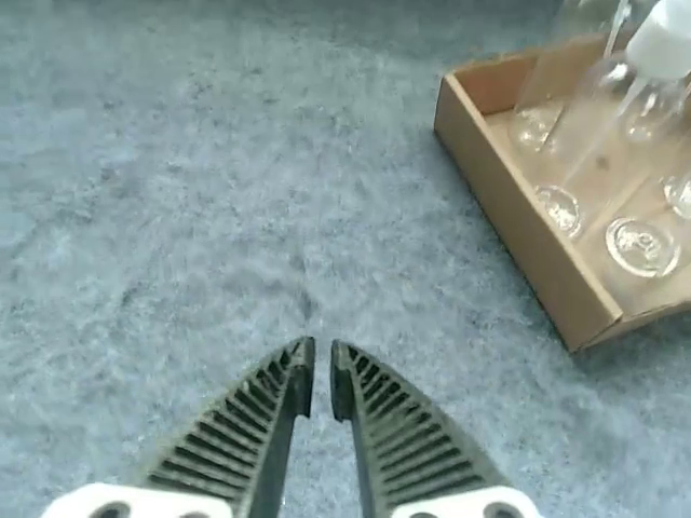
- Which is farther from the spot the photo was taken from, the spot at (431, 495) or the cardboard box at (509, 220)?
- The cardboard box at (509, 220).
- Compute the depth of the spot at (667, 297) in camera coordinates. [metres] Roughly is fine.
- 0.24 m.
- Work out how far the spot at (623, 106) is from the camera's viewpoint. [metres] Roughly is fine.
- 0.19 m.
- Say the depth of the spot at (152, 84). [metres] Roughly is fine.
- 0.30 m.
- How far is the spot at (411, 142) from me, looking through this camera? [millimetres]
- 284 mm.
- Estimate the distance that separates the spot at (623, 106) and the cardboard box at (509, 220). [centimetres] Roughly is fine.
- 7 cm.
